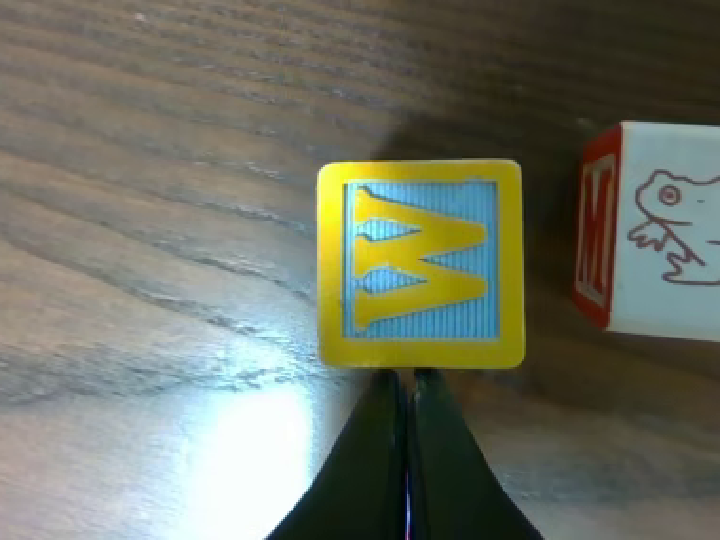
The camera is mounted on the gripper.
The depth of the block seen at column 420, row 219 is 9.2 centimetres.
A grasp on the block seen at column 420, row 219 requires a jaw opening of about 3.0 centimetres.
